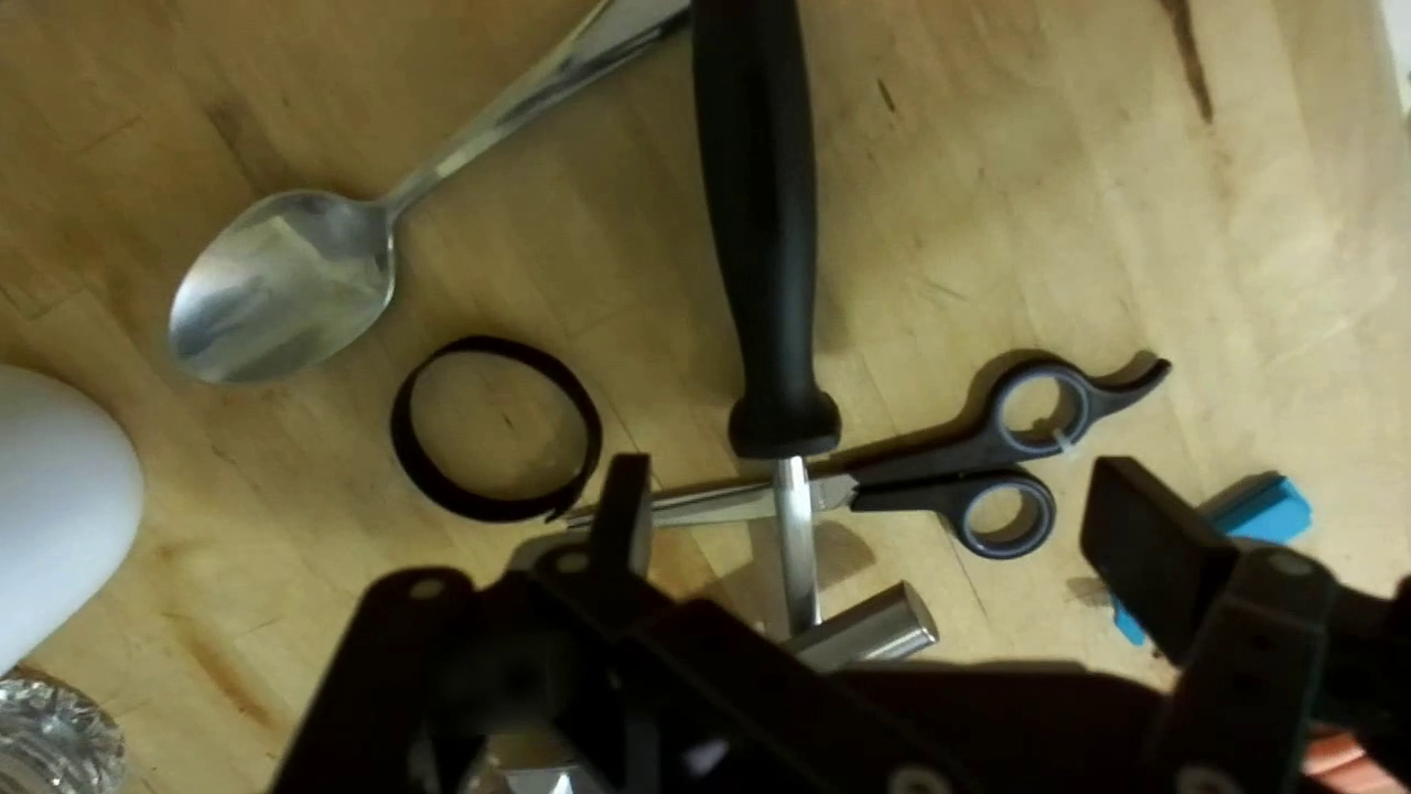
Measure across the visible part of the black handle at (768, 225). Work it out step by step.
Actual size ≈ 2.4 cm
Edges: (713, 231), (815, 221)
Apparent size = √((815 − 713)² + (231 − 221)²) = 102 px
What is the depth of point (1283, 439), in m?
0.222
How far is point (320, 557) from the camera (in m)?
0.259
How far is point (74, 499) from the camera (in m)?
0.221
